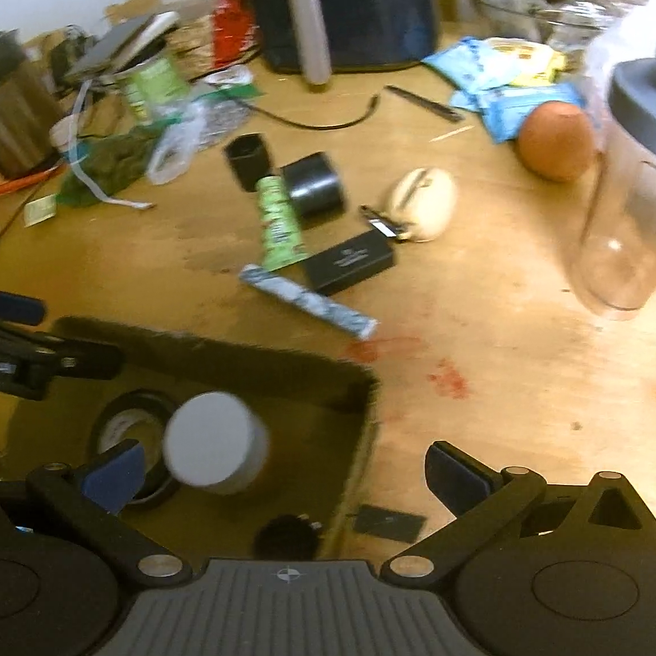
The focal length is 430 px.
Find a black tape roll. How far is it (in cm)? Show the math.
Pixel: (312, 181)
Endpoints: (290, 199), (340, 179)
Size in the image = √((340 - 290)² + (199 - 179)²) = 54 px
True size ≈ 4.2 cm
Depth = focal length · true size / size in the image = 430 · 4.2 / 54 = 33.4 cm
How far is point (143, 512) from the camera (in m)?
0.264
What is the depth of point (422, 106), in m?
0.402
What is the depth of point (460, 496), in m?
0.100
